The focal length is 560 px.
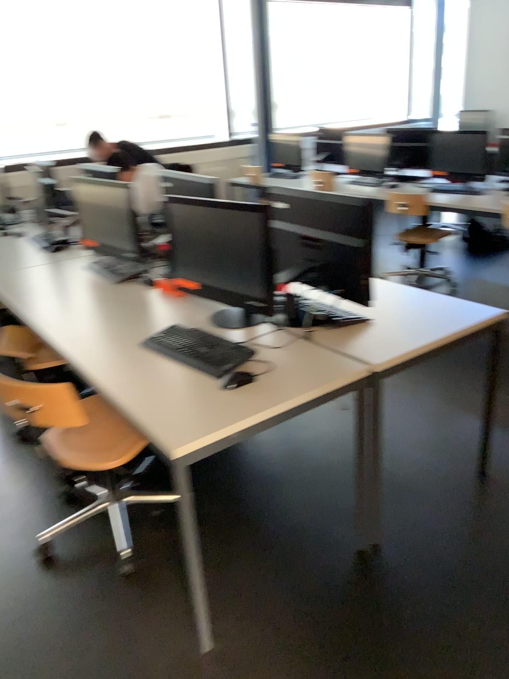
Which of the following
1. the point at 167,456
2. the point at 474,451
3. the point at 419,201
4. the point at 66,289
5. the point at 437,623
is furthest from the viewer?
the point at 419,201

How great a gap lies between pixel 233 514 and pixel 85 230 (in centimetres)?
168

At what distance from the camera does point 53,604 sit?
1888mm

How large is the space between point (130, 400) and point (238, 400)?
0.32 m

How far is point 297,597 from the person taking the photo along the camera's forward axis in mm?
1853

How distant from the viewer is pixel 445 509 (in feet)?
7.19

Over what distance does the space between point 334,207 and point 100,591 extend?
1.54m

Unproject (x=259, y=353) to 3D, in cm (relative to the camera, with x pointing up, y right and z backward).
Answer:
(-7, 2, -192)

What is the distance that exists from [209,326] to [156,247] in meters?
0.40

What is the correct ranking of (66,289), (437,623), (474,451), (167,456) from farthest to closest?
(66,289), (474,451), (437,623), (167,456)

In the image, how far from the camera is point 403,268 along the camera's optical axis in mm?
4848

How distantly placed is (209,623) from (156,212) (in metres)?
1.50

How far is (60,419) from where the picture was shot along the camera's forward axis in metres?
2.17

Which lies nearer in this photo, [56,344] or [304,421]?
[56,344]

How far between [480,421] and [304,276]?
126cm

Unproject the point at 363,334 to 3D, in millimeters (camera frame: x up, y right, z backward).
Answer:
(-8, 392, -2014)

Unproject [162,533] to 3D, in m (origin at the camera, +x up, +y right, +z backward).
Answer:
(-0.79, -0.36, -2.21)

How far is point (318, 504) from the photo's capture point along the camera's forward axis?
2.27 metres

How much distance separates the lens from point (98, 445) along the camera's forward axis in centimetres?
205

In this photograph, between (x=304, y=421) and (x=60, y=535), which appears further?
(x=304, y=421)

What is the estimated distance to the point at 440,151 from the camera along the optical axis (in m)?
4.57

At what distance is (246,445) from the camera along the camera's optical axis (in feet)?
8.74
